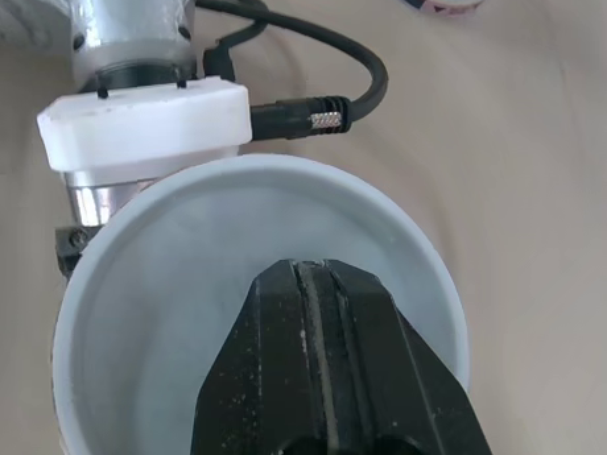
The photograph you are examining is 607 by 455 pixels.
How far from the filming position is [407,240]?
99 millimetres

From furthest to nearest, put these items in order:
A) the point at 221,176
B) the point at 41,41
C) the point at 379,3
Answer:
the point at 379,3
the point at 41,41
the point at 221,176

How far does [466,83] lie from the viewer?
0.832 ft

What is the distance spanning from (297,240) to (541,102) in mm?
206

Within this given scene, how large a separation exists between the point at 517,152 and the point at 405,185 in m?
0.061

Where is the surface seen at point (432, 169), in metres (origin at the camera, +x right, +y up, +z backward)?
(0.058, 0.026, -0.238)

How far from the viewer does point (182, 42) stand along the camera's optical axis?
167 mm

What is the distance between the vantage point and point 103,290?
0.087m

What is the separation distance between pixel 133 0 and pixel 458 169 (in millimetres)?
156

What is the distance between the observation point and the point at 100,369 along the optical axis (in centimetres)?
8.6

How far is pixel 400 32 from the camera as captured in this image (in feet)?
0.831

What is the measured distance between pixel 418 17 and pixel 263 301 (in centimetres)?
22.5

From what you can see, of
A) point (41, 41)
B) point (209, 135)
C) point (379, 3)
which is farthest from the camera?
point (379, 3)

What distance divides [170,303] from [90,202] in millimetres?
57

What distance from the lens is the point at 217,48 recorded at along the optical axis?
20.4 cm

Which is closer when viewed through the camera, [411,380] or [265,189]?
[411,380]

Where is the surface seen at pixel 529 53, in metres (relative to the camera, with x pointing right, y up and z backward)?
(0.114, 0.088, -0.266)

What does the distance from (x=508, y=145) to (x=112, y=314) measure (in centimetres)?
21.4

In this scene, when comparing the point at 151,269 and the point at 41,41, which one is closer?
the point at 151,269

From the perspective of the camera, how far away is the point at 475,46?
260 mm

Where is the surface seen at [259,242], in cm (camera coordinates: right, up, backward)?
(-0.9, -0.3, -10.3)

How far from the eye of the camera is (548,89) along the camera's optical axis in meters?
0.263

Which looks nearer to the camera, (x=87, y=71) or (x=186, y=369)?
(x=186, y=369)
